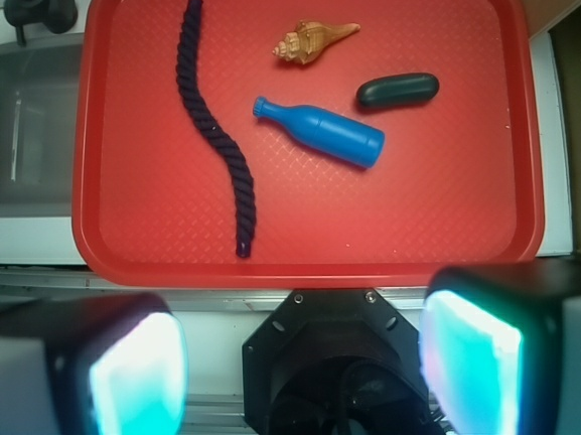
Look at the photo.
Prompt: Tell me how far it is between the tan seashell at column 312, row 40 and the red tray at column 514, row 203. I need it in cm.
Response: 23.0cm

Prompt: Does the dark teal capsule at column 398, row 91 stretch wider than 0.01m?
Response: yes

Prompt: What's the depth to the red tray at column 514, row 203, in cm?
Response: 29.5cm

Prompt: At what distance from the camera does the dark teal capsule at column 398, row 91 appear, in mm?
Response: 280mm

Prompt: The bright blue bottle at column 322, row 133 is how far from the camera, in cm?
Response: 27.0cm

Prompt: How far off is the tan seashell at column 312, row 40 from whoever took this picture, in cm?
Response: 27.1cm

